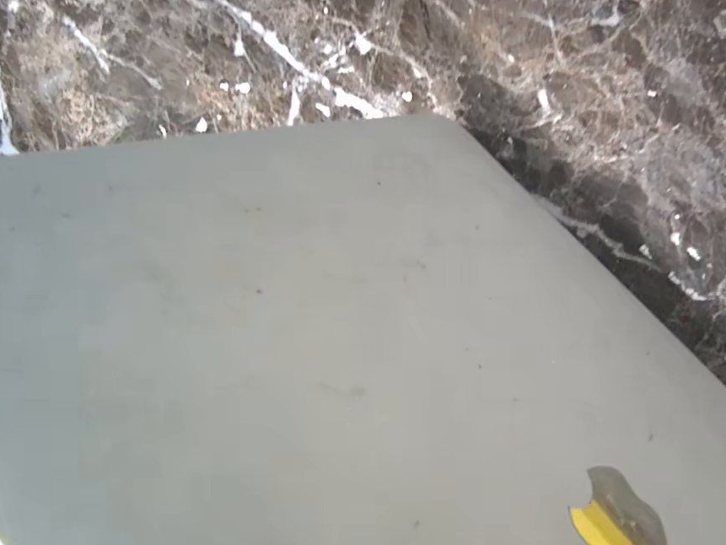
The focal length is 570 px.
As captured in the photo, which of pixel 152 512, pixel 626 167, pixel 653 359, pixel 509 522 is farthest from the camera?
pixel 626 167

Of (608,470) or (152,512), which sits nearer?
(152,512)

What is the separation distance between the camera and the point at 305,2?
30.8cm

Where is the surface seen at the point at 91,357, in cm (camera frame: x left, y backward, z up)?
(5.0, -11.5, -1.6)

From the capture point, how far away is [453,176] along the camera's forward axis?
0.225m

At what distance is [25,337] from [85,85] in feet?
0.962

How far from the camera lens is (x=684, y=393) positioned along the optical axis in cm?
18.6

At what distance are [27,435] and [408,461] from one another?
6.9 centimetres

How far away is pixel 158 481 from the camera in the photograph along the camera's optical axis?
0.103 meters

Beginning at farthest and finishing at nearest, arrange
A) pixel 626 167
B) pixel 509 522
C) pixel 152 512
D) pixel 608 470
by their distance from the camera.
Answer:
pixel 626 167
pixel 608 470
pixel 509 522
pixel 152 512

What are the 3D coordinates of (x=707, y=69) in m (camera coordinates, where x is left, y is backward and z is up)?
(-0.144, -0.224, 0.078)

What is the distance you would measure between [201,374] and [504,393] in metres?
0.077

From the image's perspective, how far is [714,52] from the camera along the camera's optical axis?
0.223 meters

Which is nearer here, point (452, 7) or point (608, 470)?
point (608, 470)

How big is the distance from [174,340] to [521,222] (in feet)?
0.482

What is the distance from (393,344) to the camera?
5.75 inches

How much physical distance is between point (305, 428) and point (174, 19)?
0.941 feet

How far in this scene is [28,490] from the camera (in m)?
0.096

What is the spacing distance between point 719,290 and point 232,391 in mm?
199

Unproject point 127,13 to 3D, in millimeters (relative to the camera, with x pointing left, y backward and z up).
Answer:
(128, -356, 134)

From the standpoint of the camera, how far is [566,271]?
21.1cm

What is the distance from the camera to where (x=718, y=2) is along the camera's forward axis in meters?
0.224

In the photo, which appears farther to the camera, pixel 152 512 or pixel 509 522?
pixel 509 522
